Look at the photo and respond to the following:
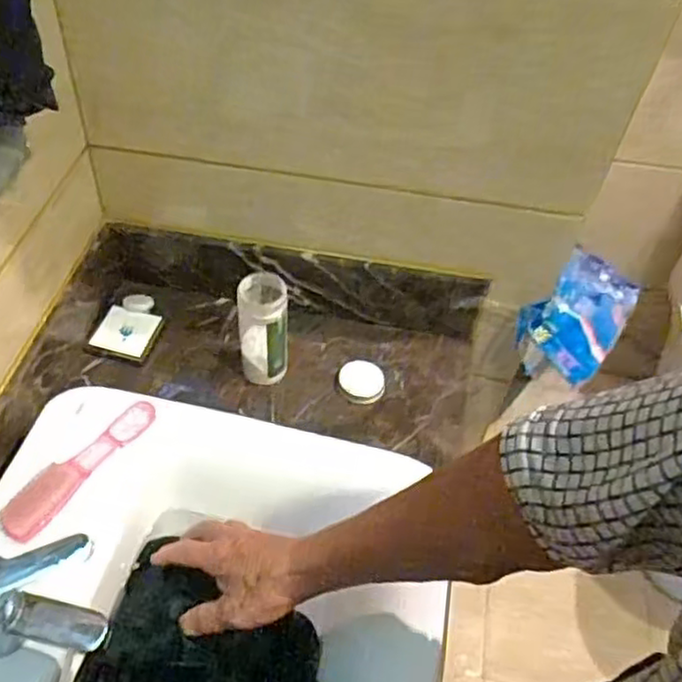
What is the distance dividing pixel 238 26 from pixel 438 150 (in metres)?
0.259

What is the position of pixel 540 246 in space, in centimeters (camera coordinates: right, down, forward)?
(22.9, -11.2, 88.1)

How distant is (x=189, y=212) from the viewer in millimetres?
902

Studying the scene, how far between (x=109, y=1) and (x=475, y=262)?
1.737ft

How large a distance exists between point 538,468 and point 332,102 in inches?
19.76

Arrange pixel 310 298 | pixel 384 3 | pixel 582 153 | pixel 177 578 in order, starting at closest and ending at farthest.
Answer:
pixel 177 578 → pixel 384 3 → pixel 582 153 → pixel 310 298

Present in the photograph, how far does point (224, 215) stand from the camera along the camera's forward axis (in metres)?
0.898

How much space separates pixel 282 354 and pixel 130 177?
0.999 ft

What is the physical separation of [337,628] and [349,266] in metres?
0.464

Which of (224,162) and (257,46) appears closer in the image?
(257,46)

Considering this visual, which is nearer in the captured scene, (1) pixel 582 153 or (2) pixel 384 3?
(2) pixel 384 3

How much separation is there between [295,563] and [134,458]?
0.740 ft

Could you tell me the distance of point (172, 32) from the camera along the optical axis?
2.501 ft

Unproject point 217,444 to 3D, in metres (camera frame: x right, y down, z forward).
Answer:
(-0.134, 0.111, 0.719)

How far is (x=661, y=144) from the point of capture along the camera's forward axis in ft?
4.605

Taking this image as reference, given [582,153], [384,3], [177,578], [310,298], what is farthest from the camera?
[310,298]

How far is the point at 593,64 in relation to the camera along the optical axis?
73.4 centimetres

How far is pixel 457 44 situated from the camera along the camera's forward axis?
2.395 ft

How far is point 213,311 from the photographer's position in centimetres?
96.8

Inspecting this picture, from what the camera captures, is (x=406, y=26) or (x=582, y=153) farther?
(x=582, y=153)

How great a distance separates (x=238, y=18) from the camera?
0.738m

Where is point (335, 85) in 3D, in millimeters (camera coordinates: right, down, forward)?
(-12, -280, 775)

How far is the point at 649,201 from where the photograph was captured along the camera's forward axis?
1483 mm
